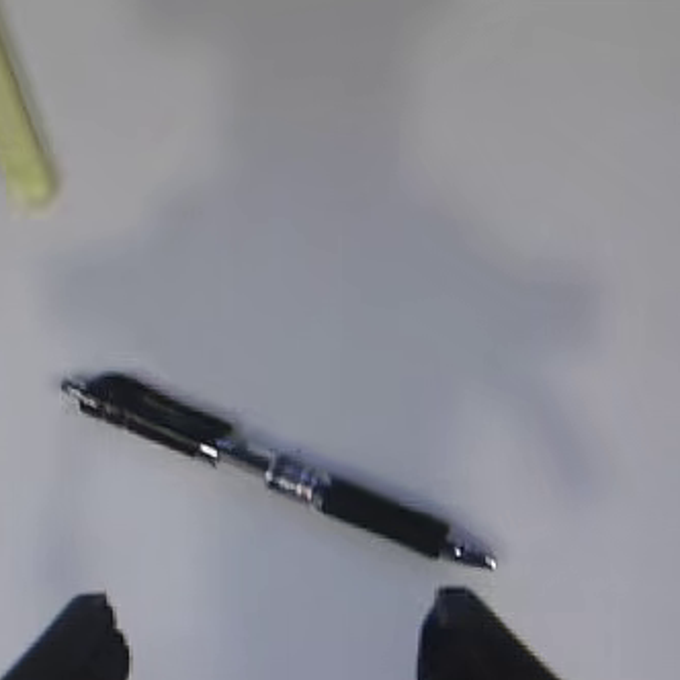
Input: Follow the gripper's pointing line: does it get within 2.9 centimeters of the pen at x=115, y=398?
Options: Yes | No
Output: No
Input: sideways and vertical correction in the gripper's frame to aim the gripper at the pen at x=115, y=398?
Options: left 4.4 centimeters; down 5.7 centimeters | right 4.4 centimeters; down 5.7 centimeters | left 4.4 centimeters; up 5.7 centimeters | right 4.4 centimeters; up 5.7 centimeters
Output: left 4.4 centimeters; down 5.7 centimeters
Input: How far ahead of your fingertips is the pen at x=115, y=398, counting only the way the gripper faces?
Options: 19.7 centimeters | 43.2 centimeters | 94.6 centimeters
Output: 19.7 centimeters
